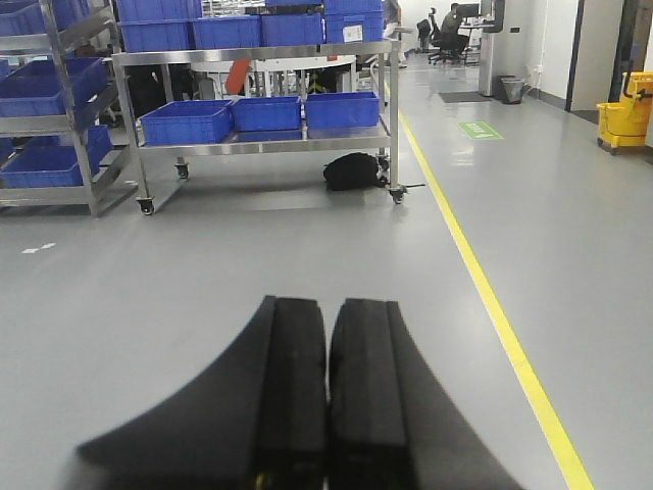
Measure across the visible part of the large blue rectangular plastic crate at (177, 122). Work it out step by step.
Actual size ≈ 50.8 cm
Edges: (143, 124), (233, 120)
Size in pixels = √((233 - 143)² + (124 - 120)²) = 90 px
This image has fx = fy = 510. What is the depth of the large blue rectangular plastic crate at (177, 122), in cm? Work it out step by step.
Depth = focal length × actual size / size in pixels = 510 × 50.8 / 90 = 287.9 cm
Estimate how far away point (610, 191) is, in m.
2.84
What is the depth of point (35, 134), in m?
2.63
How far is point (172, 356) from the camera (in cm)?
161.5
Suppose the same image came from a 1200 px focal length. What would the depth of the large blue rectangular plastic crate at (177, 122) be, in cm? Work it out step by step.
Depth = focal length × actual size / size in pixels = 1200 × 50.8 / 90 = 677.3 cm
